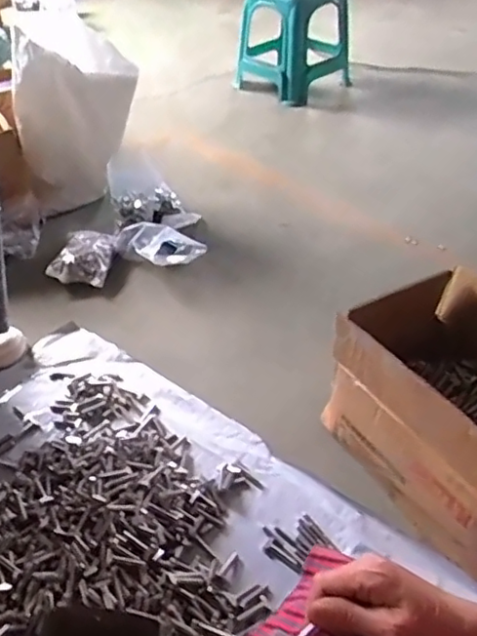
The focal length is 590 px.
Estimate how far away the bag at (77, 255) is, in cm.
146.5
